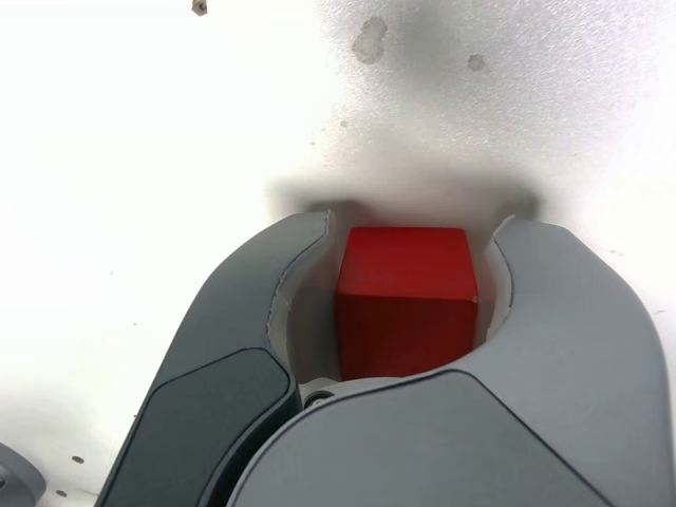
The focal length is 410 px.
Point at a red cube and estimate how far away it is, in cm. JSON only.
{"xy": [407, 284], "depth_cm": 11.5}
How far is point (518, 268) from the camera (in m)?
0.084
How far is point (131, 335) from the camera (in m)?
0.203
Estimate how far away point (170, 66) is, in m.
0.128
